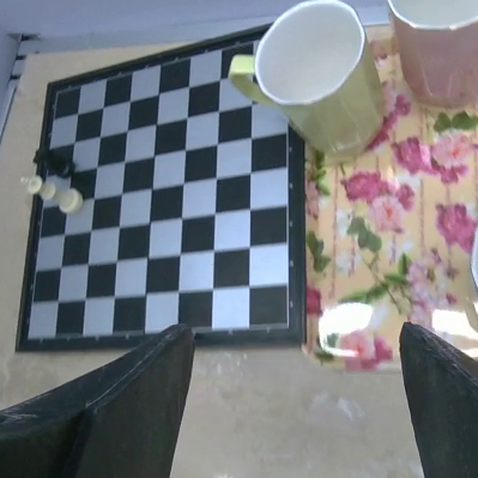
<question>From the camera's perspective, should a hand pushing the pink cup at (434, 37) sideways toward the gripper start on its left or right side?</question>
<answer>Right.</answer>
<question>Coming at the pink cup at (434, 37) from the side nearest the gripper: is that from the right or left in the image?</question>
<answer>Left.</answer>
